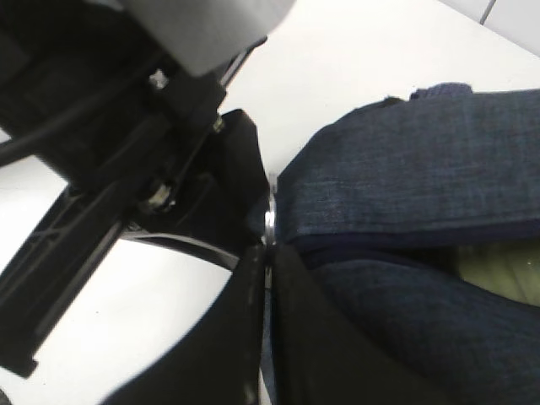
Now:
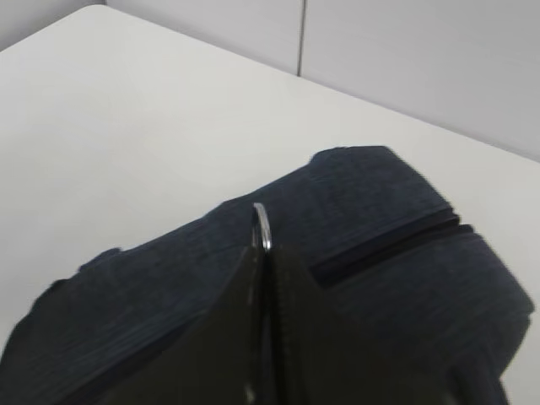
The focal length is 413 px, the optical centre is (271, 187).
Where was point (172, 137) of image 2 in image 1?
[334, 55]
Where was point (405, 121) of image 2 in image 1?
out of view
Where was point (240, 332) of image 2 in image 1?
on the gripper
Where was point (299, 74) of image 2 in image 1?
[482, 23]
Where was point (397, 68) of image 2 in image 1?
out of view
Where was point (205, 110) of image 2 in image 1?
[371, 36]
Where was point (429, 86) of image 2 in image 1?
out of view
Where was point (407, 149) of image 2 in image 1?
out of view
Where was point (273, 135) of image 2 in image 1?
[444, 77]
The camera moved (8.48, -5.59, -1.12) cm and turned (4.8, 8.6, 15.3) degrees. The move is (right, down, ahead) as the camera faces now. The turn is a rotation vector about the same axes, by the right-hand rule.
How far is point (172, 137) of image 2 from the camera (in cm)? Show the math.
In image 1: (334, 55)
Lens distortion: small
With the camera's turn undone = (334, 55) rotated by (-4.8, -8.6, -15.3) degrees = (240, 89)
Shift in x = 240 − 172 = 68 px
Pixels from centre = 240 − 271 = -31 px
Depth = (focal length × move right − pixels from centre × move ahead) / shift = (413 × 8.48 − (-31) × (-1.12)) / 68 = (3502.24 − 34.72) / 68 = 3467.52 / 68 = 51.0 cm
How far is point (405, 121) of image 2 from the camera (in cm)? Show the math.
In image 1: out of view, so can't triangulate
Estimated depth ≈ 50.8 cm
